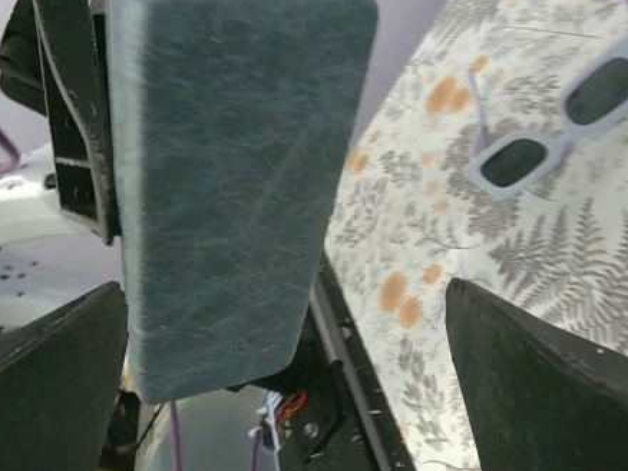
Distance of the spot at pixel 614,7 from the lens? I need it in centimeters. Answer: 42.3 cm.
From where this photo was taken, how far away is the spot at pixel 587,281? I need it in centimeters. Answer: 35.3 cm.
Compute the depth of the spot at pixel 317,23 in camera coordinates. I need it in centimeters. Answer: 13.8 cm.
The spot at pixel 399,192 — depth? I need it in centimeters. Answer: 59.4 cm.
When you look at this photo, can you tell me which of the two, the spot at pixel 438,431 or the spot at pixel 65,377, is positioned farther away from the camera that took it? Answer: The spot at pixel 438,431.
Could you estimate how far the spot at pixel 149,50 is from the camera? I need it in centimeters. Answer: 12.5 cm.
